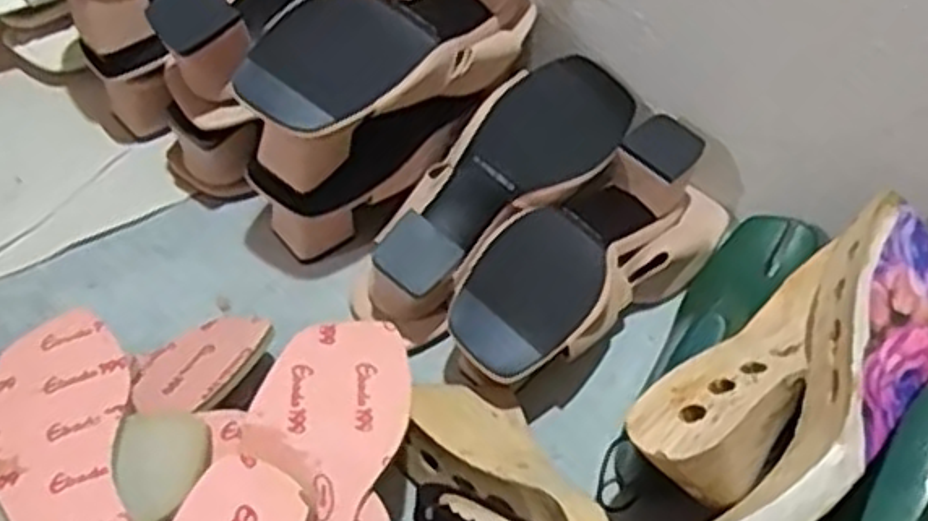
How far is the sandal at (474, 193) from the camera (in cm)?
67.8
